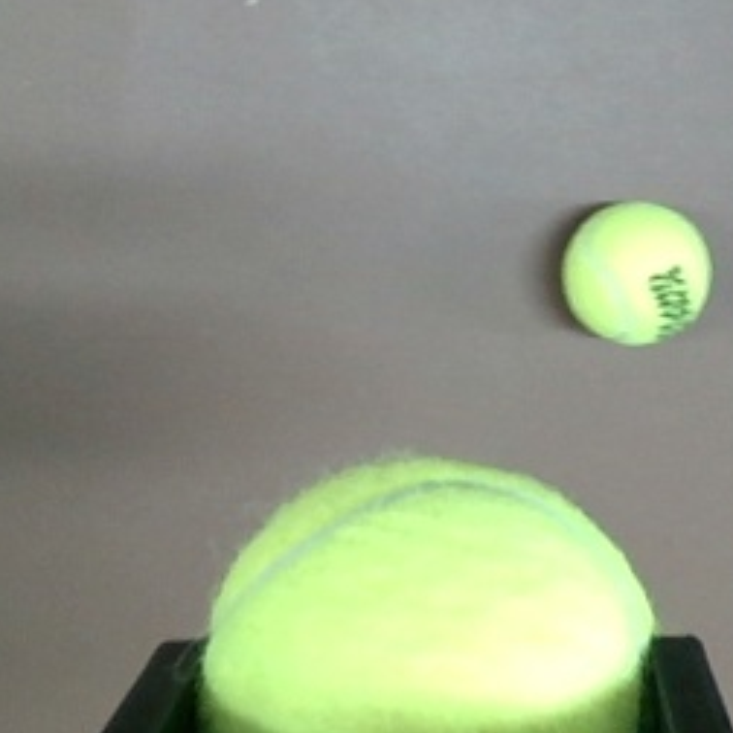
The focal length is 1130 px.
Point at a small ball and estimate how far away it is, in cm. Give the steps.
Location: (638, 271)
Endpoints: (559, 273), (711, 273)
Apparent span = 711 - 559 = 152 px
Real span ~ 7.0 cm
Depth = focal length * real span / apparent span = 1130 * 7.0 / 152 = 52.0 cm
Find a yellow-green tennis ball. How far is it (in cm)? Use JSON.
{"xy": [429, 693], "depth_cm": 12.7}
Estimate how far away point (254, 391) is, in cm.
54.5
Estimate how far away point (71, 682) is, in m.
0.549
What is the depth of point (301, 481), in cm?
55.6
